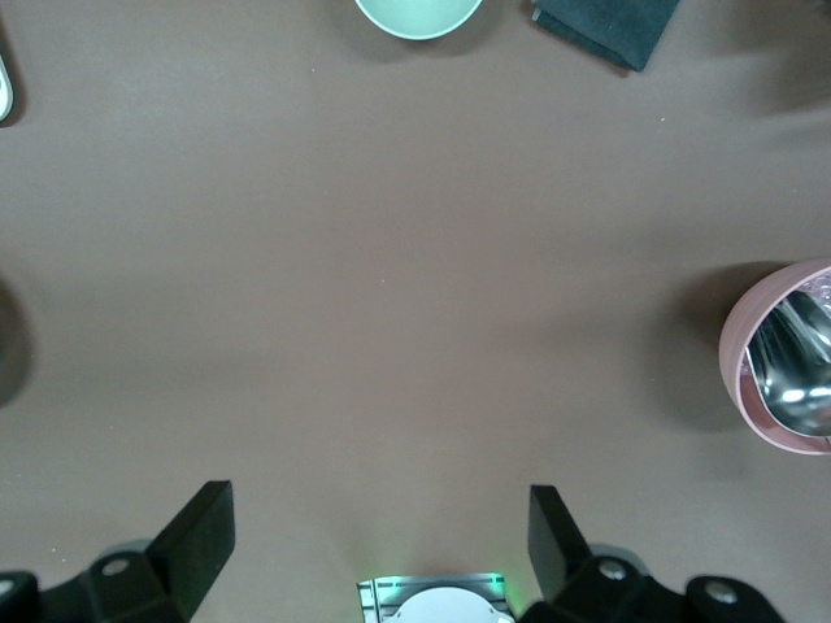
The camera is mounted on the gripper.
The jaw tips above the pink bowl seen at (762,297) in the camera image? No.
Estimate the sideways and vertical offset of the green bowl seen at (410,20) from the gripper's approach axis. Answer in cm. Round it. 1 cm to the right and 28 cm up.
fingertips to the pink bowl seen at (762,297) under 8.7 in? No.
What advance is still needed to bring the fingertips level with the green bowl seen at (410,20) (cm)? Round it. 31 cm.
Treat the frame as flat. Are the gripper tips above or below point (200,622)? Above.
